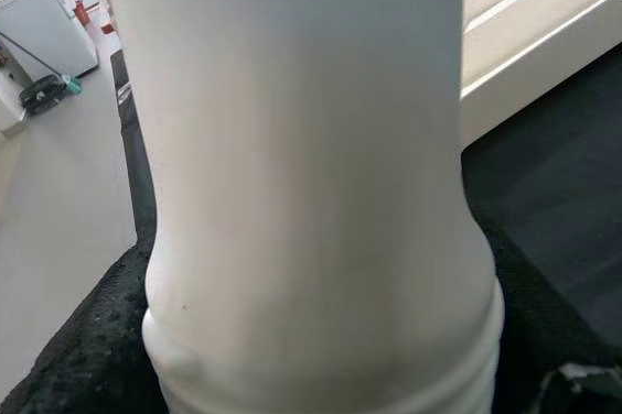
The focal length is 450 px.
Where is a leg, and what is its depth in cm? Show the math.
Location: (313, 161)
Edges: (158, 219), (462, 185)
Size in pixels = √((462 - 158)² + (219 - 185)²) = 306 px
Real size ≈ 4.4 cm
Distance from the camera = focal length · real size / size in pixels = 450 · 4.4 / 306 = 6.5 cm
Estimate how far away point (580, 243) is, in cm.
17.7
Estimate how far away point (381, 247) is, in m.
0.06
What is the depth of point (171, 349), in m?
0.06
